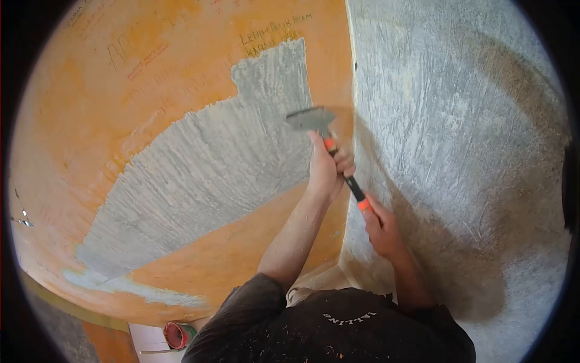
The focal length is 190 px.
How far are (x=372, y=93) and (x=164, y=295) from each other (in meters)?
1.11

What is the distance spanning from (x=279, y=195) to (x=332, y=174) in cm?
20.2

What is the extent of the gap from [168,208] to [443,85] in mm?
542

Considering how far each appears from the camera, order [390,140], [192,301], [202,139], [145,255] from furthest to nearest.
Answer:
[192,301], [145,255], [390,140], [202,139]

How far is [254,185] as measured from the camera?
0.42 meters

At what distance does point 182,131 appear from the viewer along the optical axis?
10.11 inches

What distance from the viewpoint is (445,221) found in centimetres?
24.7

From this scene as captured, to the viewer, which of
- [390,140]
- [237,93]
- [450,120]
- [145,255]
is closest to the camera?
[450,120]

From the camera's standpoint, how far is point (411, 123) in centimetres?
24.6

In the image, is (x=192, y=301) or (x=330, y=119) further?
(x=192, y=301)

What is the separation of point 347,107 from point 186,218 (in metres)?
0.45

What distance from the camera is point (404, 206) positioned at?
36.7 centimetres

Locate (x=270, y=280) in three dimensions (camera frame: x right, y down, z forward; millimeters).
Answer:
(-46, 187, 340)

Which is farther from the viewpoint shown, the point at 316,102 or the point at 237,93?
the point at 316,102

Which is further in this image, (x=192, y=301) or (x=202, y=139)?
(x=192, y=301)

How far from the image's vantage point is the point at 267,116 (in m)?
0.31

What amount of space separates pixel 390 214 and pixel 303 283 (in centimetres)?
130.7

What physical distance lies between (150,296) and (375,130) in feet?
3.58

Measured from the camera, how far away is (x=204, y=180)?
346 mm

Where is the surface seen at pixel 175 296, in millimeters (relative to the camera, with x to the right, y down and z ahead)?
(-603, 557, 686)

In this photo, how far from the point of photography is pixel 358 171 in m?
0.52

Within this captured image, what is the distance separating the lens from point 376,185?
45.2 centimetres

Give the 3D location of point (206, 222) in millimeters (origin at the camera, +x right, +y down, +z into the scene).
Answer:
(-221, 89, 434)
